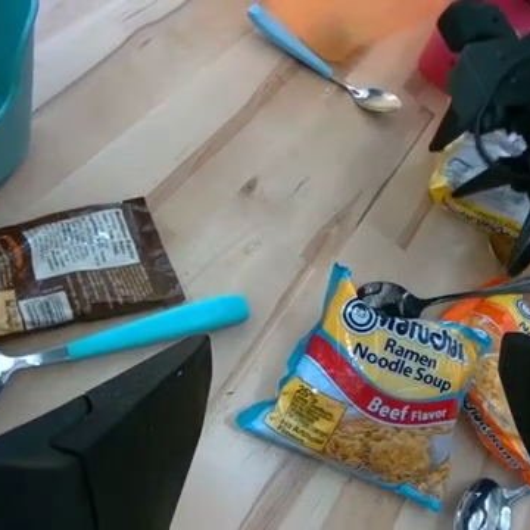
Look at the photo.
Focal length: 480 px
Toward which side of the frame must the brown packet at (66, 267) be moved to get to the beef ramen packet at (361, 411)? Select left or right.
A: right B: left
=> A
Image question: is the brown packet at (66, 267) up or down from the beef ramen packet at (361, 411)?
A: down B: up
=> B
